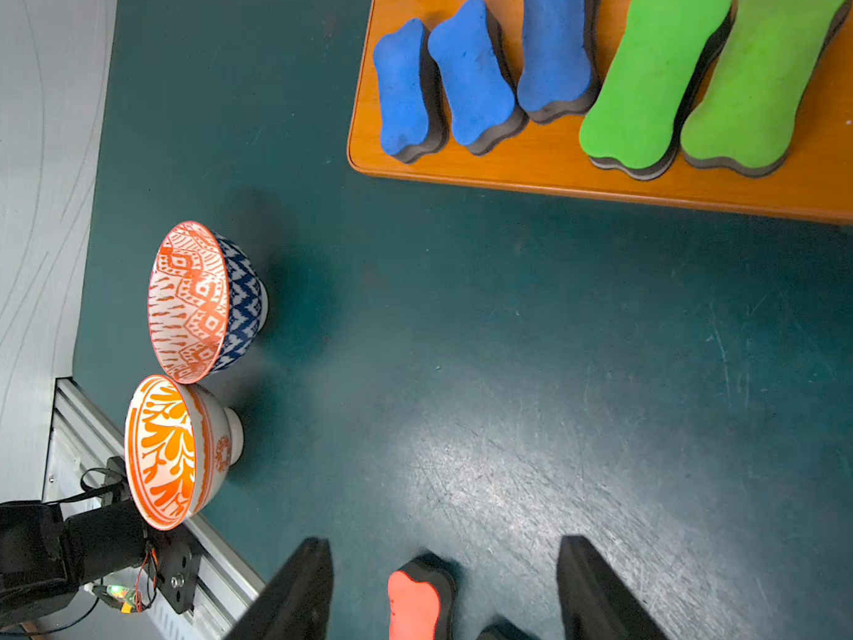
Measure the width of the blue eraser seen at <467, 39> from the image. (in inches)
Best guess: 1.4 inches.
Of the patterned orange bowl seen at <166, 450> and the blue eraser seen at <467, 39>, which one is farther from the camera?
I think the patterned orange bowl.
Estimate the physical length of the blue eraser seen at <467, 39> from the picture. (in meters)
I'd guess 0.071 meters.
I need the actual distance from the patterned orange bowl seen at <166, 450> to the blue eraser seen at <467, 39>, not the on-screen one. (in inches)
I get 15.1 inches.
